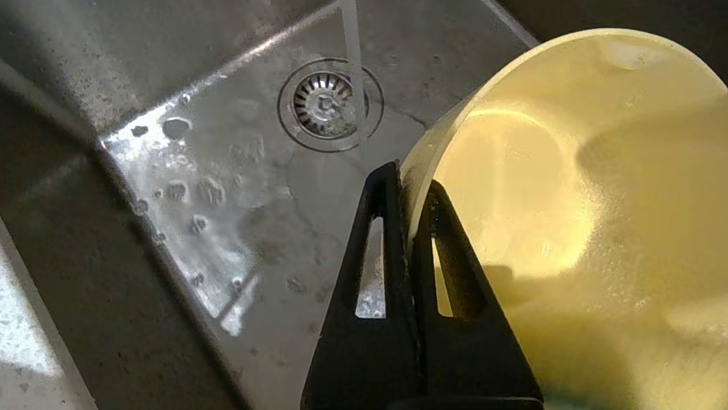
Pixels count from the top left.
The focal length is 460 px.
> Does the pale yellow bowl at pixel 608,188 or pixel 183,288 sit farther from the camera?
pixel 183,288
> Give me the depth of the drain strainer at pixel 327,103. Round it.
17 inches
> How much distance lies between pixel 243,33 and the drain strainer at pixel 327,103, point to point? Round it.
4 inches
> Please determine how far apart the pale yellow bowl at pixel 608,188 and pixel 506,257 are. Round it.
2 inches
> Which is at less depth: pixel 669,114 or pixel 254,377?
pixel 669,114
